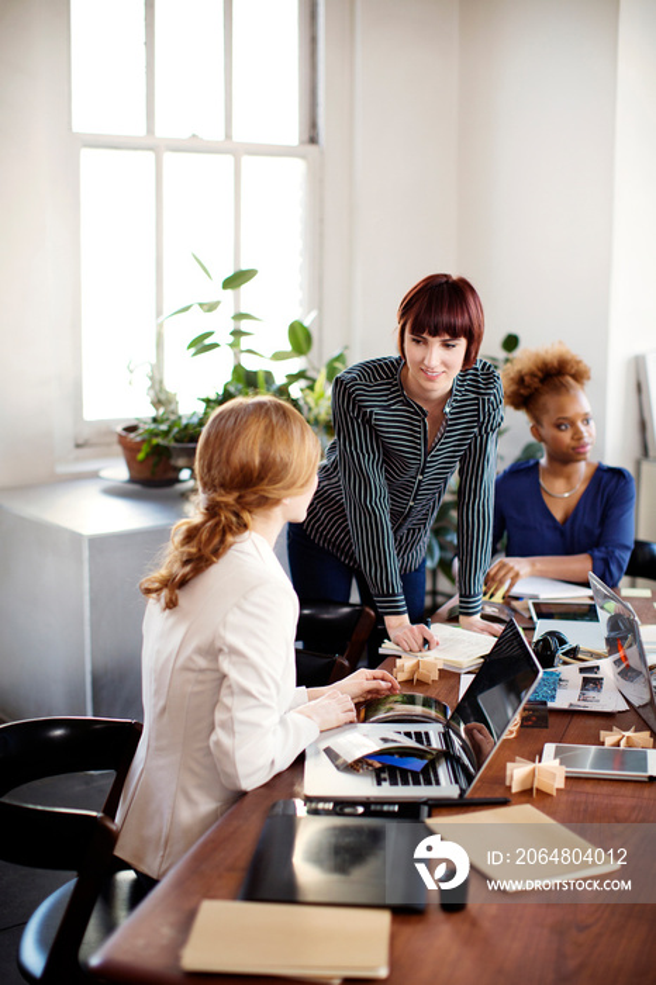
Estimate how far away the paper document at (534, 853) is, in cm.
127.0
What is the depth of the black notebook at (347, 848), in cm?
120.2
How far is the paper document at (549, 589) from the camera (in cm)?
252.0
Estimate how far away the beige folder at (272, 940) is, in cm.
104.5
